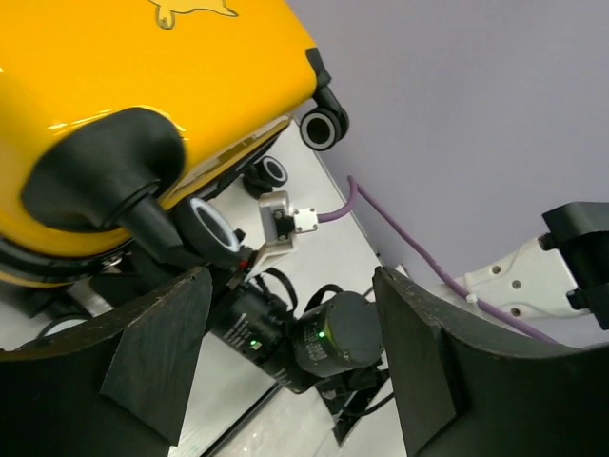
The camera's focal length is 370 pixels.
**The spot at column 8, row 224 further away than the spot at column 363, row 75?**
No.

**I'd like the distance from the camera to the spot at column 28, row 127. Roughly is fine. Don't use digits.**
Seven inches.

**I need to know which is nearer the camera, the spot at column 102, row 217 or the spot at column 479, row 111.**
The spot at column 102, row 217.

**Give me the direct distance from the spot at column 479, row 111 to the spot at column 8, row 224. Roughly is fine. Don't use digits.**
Twenty-seven inches.

